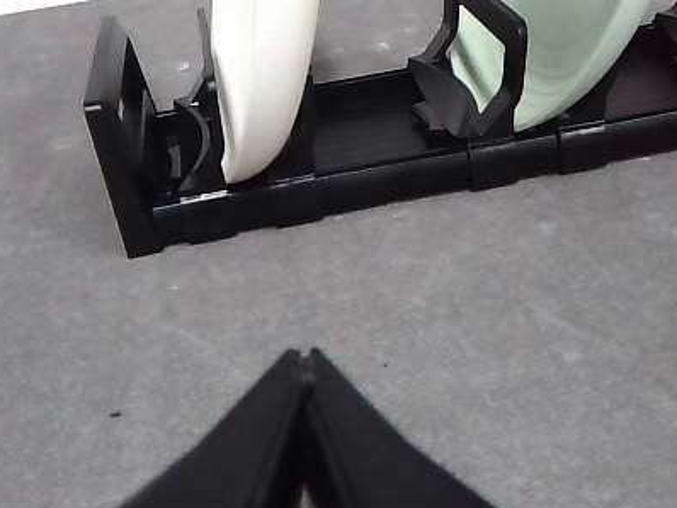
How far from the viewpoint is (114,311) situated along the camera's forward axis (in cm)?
32.9

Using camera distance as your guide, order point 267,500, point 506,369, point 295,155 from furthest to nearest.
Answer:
1. point 295,155
2. point 506,369
3. point 267,500

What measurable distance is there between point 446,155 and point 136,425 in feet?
0.620

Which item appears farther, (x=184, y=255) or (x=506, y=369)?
(x=184, y=255)

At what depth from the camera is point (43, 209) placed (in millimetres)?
403

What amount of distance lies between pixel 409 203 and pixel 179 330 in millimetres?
129

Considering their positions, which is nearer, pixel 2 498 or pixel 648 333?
pixel 2 498

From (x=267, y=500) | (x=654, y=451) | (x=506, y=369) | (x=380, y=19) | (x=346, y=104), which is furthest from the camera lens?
(x=380, y=19)

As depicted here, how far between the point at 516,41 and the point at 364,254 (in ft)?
0.387

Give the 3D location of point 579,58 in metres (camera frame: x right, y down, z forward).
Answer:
(0.106, -0.087, 0.344)

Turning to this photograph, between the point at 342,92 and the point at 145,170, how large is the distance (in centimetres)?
15.1

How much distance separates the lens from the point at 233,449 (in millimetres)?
95

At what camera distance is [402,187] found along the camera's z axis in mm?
374

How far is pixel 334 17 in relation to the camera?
602 mm

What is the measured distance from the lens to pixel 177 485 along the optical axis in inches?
3.41

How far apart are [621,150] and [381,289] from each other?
14.9cm

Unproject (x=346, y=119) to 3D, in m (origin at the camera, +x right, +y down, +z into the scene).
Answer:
(0.004, -0.079, 0.448)

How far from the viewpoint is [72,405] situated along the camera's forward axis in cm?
28.8

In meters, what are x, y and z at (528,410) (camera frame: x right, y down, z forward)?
(0.064, 0.053, 0.270)

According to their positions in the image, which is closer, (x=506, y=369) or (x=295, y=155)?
(x=506, y=369)

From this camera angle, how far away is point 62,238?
1.243 ft

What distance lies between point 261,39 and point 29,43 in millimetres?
416

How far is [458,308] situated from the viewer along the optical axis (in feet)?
1.026
